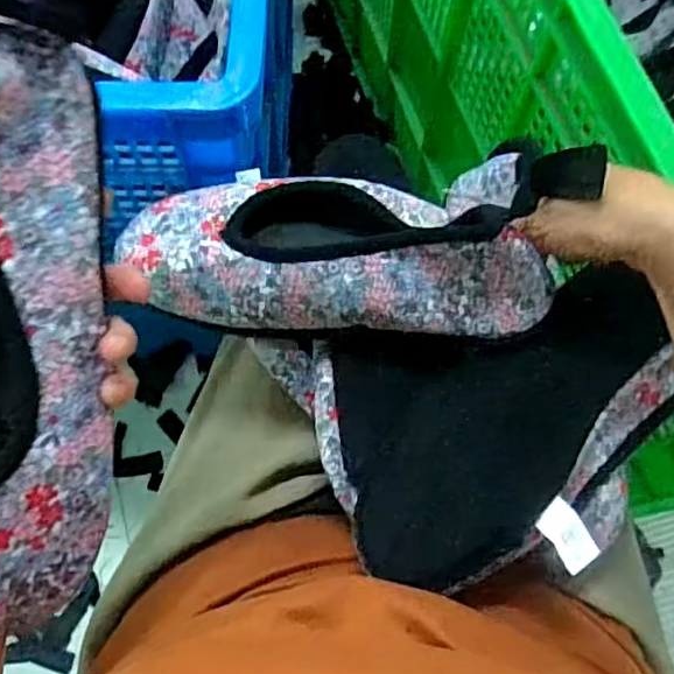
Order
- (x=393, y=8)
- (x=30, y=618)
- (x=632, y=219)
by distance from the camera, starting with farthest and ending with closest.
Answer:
(x=393, y=8), (x=632, y=219), (x=30, y=618)

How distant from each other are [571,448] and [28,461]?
0.869 feet

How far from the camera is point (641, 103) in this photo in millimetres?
484

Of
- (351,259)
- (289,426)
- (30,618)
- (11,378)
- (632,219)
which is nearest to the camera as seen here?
(11,378)

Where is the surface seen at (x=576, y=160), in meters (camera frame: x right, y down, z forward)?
(0.118, -0.087, 0.351)

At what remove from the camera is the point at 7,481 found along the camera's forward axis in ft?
0.911

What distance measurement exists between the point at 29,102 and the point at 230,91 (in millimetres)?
223

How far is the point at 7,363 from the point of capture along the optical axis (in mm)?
276

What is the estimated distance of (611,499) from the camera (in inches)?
15.86

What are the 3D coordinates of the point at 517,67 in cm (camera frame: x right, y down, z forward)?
(16.4, -24.7, 65.0)

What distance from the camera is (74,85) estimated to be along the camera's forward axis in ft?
0.943

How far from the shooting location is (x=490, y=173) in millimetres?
473

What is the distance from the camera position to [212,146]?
53.1 cm

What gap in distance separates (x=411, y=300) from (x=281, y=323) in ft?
0.255

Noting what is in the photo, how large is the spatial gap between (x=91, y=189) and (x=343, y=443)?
202mm

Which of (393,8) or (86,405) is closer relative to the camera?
(86,405)

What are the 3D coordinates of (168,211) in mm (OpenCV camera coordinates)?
(-109, -81, 446)

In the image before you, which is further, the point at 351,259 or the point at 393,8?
the point at 393,8

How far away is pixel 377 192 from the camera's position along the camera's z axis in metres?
0.416

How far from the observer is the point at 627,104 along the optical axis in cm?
48.5

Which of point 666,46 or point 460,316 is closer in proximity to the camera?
point 460,316

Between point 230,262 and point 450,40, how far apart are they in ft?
1.637

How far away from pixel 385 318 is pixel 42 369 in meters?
0.190
